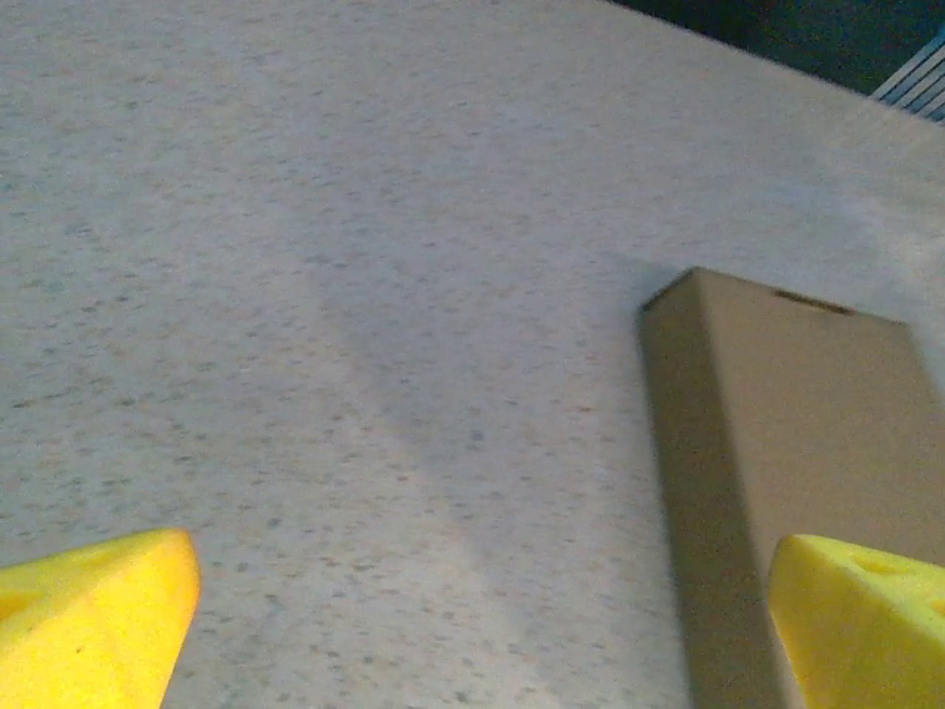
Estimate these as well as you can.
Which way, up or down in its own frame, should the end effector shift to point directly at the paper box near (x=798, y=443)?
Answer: down
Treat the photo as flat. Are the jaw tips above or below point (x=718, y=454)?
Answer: below
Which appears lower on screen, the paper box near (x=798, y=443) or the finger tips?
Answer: the finger tips
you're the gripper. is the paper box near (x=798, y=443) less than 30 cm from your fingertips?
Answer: yes
